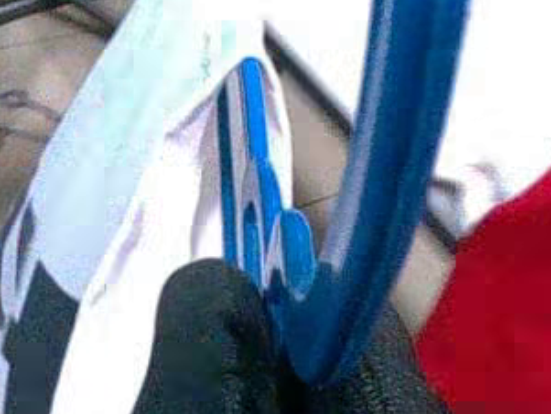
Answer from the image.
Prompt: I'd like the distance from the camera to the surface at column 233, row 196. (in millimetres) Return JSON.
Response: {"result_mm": 141}

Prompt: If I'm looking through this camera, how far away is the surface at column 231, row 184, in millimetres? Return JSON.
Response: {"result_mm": 141}

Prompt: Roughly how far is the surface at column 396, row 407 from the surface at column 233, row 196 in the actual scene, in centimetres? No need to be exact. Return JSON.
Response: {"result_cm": 8}

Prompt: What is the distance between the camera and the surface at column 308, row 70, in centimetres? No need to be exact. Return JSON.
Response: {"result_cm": 36}

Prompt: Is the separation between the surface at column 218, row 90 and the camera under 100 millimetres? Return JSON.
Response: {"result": false}

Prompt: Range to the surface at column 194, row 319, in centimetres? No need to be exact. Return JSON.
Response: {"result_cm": 7}

